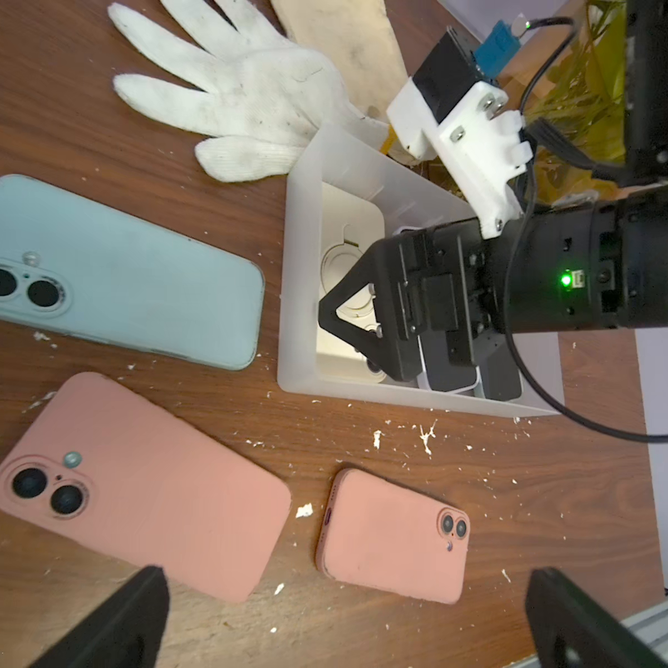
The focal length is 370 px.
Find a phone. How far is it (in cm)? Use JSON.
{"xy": [69, 268], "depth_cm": 20.9}
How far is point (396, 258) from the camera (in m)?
0.179
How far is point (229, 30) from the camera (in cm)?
28.3
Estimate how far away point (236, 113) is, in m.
0.280
